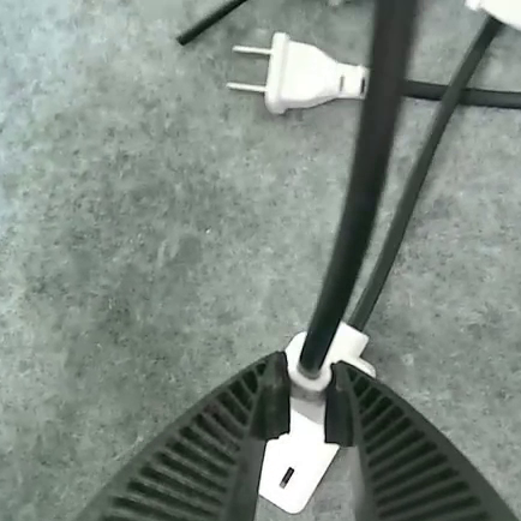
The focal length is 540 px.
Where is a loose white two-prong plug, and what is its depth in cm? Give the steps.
Pixel: (301, 75)
Endpoints: (281, 114), (310, 44)
Size in the image = sqrt((310 - 281)^2 + (114 - 44)^2) = 76 px
True size ≈ 2.3 cm
Depth = focal length * true size / size in the image = 540 * 2.3 / 76 = 16.3 cm
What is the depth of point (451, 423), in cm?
17.7
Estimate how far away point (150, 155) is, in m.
0.189
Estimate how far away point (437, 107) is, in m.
0.174
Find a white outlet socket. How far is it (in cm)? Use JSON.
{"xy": [298, 469], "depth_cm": 17.3}
